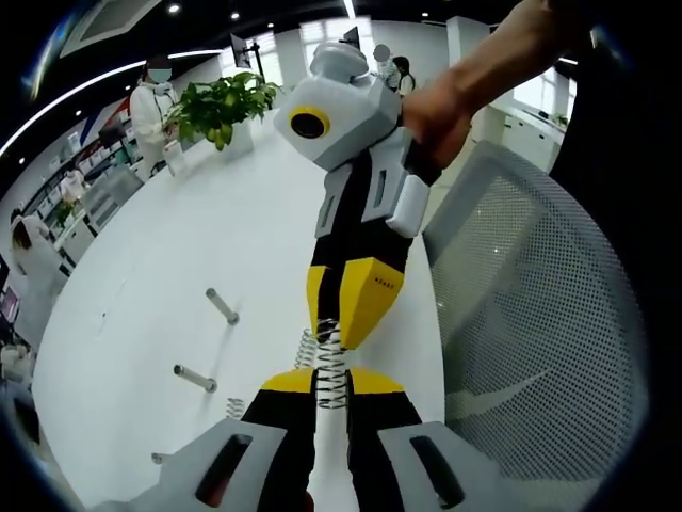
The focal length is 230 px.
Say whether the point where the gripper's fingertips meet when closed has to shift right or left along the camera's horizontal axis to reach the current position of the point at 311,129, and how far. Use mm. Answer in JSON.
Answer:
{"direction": "left", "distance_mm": 19}

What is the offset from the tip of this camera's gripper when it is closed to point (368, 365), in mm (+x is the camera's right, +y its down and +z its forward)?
(28, 35, 82)

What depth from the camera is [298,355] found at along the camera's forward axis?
0.20 metres

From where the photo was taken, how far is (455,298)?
0.28m

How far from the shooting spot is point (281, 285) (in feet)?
0.90

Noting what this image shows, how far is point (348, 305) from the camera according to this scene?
0.354 feet

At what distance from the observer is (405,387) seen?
0.18 metres

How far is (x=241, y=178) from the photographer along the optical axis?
20.41 inches

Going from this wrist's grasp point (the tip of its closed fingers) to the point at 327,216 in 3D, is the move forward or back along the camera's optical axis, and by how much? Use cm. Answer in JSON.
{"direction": "forward", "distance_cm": 4.1}

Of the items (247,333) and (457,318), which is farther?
(457,318)

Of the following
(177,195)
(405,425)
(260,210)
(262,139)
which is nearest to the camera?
(405,425)

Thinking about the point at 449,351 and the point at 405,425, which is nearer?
the point at 405,425

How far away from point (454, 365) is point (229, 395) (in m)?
0.28

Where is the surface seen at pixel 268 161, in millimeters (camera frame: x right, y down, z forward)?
(-190, -296, 570)

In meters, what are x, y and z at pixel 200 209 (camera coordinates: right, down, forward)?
(-0.312, -0.132, 0.447)

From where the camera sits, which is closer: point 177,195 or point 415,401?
point 415,401

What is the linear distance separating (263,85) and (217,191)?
39.8cm

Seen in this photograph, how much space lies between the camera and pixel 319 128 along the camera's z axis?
12.3 cm

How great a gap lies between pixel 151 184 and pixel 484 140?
3.992ft

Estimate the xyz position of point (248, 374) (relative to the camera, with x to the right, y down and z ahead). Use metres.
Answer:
(-0.089, 0.111, 0.201)

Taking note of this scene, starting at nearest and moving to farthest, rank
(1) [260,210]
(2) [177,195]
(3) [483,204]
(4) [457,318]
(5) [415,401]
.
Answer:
(5) [415,401], (3) [483,204], (4) [457,318], (1) [260,210], (2) [177,195]

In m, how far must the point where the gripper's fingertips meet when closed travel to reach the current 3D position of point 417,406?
0.11

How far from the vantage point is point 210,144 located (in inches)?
38.04

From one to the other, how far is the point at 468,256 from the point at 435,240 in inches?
2.24

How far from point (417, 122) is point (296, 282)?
0.22 metres

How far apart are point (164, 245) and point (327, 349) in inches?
17.53

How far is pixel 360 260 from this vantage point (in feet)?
0.36
